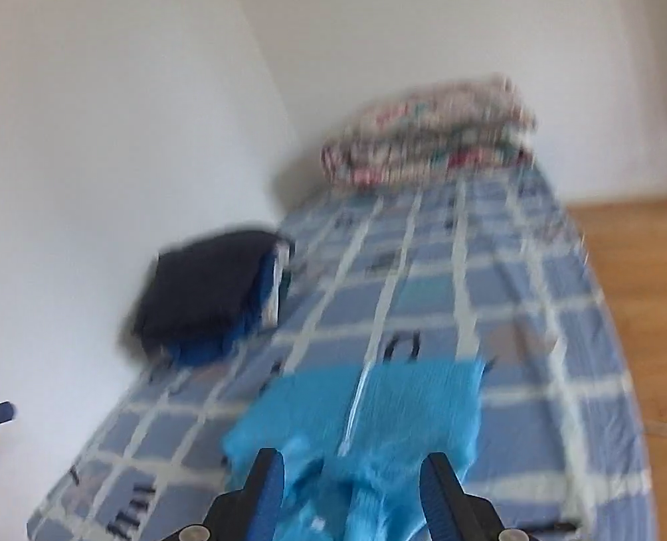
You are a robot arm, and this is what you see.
**Question:** Tell me the distance between the camera and pixel x=382, y=2.
**Answer:** 151 cm.

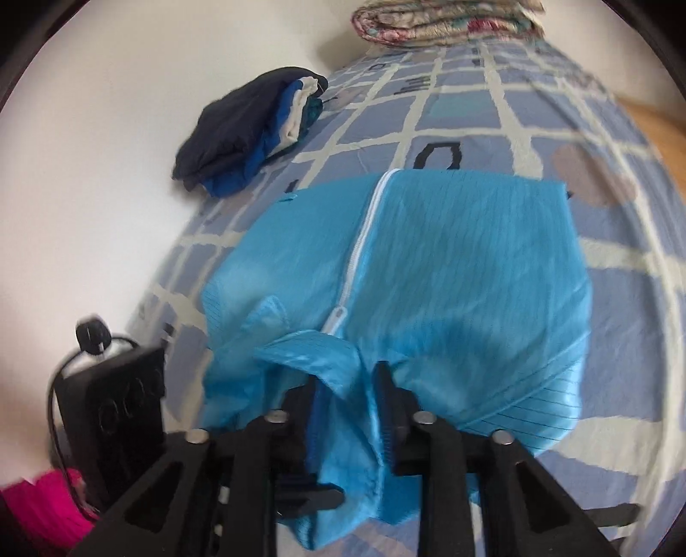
**Question:** Tell me the distance between the camera and pixel x=169, y=109.
**Answer:** 50 cm.

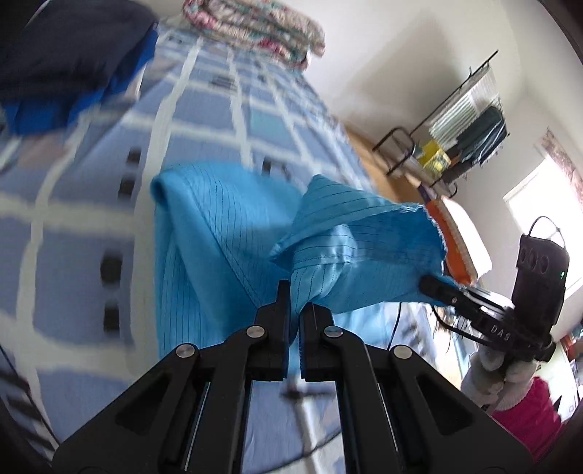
**Question:** Tell me the distance between the camera and pixel x=120, y=121.
**Answer:** 25 cm.

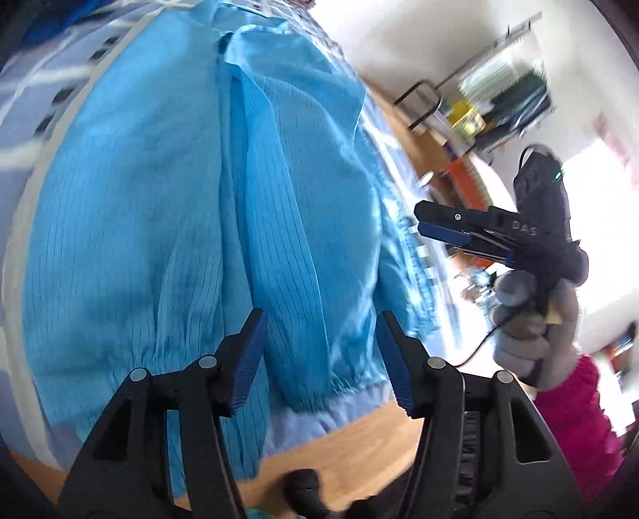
**Question:** Tell me the distance between the camera and pixel x=138, y=349.
**Answer:** 11 cm.

